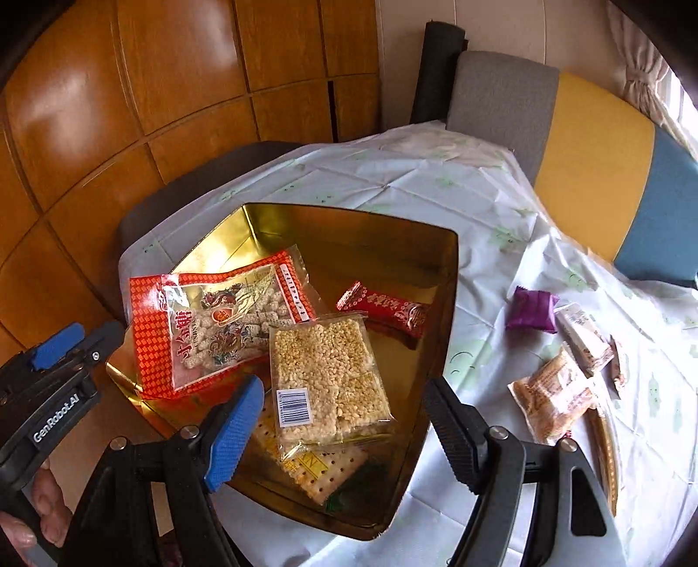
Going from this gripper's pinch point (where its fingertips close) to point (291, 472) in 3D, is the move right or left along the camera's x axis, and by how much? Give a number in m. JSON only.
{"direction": "left", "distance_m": 0.035}

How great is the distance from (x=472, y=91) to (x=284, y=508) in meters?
1.115

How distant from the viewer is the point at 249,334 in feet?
0.760

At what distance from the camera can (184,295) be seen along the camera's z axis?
0.842ft

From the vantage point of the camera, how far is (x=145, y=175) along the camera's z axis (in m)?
0.577

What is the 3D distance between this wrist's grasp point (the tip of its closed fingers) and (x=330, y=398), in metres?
0.043

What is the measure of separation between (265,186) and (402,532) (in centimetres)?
54.7

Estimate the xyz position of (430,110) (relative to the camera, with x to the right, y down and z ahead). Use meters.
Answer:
(0.355, -0.783, 0.829)

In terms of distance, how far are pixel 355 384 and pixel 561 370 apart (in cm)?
18.4

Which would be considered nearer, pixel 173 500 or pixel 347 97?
pixel 173 500

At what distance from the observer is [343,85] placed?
90.8cm

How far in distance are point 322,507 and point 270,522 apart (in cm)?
5.3

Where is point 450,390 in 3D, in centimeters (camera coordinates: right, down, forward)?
(4.2, 3.3, 9.5)

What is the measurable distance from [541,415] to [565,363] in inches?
2.20

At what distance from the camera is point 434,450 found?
0.573ft

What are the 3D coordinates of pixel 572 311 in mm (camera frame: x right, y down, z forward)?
(256, 7, 217)

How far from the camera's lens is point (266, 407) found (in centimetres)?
18.4

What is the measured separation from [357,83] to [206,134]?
76.4cm

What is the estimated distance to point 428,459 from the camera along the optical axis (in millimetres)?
171

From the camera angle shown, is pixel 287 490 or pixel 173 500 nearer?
pixel 173 500

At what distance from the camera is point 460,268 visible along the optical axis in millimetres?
284

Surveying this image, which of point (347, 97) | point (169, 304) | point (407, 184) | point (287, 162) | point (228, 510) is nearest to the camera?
point (228, 510)

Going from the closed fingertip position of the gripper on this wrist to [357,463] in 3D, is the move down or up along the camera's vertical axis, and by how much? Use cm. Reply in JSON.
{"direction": "down", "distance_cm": 6.7}

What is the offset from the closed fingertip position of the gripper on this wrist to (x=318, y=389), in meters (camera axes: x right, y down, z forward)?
(-0.017, 0.019, 0.040)

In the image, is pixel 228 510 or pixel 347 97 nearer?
pixel 228 510

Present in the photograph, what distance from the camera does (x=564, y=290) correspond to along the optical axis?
250mm

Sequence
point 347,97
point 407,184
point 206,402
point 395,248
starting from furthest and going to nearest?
point 347,97 → point 407,184 → point 395,248 → point 206,402
